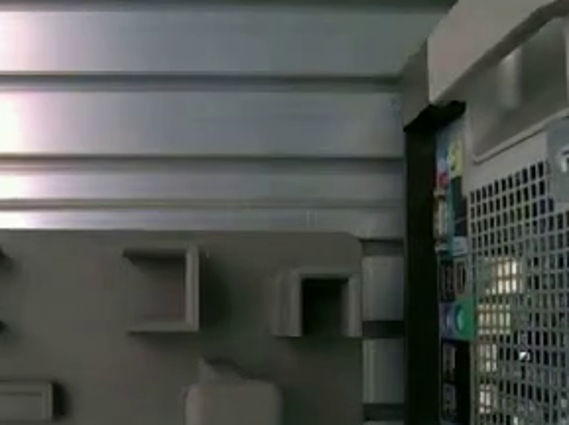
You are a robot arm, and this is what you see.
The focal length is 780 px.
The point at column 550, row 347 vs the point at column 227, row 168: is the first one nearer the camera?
yes
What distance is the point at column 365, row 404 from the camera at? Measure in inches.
15 inches
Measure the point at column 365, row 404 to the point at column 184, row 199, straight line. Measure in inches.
5 inches
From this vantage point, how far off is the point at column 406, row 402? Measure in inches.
14 inches
